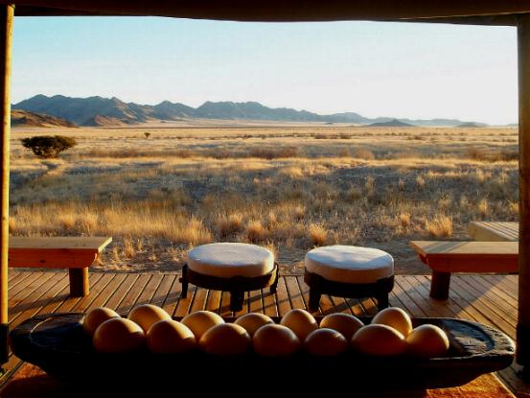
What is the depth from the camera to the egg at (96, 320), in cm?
198.7
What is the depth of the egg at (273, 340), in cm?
182.4
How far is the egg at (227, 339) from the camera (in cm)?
183.0
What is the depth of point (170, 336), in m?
1.825
